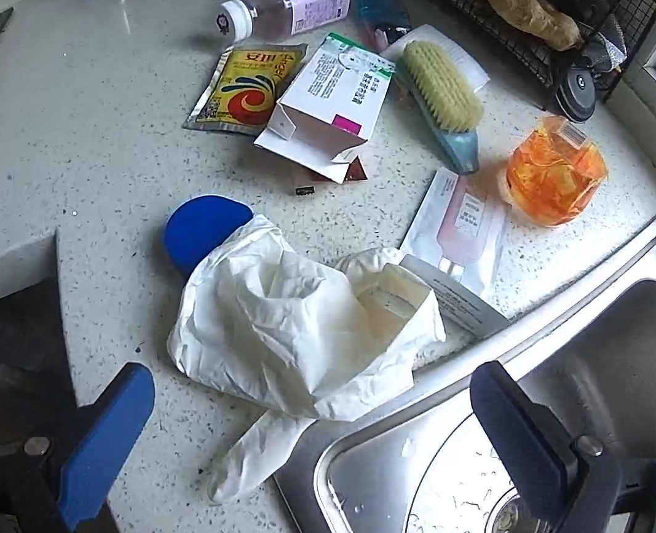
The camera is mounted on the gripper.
Of the spot at 10,121 and the spot at 522,430, the one with the larger depth is the spot at 10,121.
Of the spot at 375,505 and the spot at 208,126, the one with the larger depth is the spot at 208,126.
Of the spot at 553,281 and the spot at 506,144, the one with the larger depth is the spot at 506,144.
The vector from the spot at 506,144 to the spot at 522,430 has a length of 24.4 centimetres.
The camera sees the spot at 195,173 at a depth of 21.1 centimetres.
